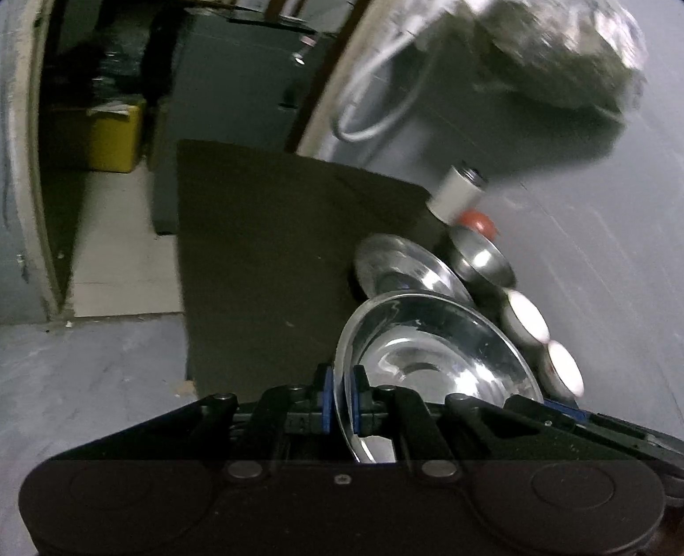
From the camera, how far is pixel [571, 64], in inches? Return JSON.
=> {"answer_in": 10.9}
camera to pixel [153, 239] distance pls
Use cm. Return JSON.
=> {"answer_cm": 118.8}
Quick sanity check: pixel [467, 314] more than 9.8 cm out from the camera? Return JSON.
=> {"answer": true}
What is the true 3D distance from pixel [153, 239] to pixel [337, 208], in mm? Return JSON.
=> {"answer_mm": 1076}
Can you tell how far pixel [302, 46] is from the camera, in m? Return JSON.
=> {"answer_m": 0.819}
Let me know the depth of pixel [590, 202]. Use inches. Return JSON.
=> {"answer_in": 15.2}
